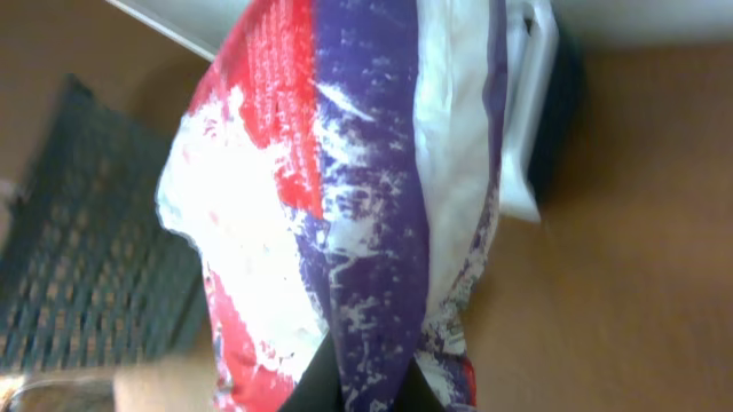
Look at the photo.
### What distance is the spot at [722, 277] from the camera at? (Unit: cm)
18.3 cm.

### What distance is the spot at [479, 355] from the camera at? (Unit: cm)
26.1 cm.

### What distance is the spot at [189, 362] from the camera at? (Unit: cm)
60.8 cm.

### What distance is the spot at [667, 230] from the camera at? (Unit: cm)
20.4 cm.

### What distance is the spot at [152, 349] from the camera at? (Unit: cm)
59.3 cm.

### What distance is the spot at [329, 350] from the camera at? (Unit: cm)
7.1 cm.

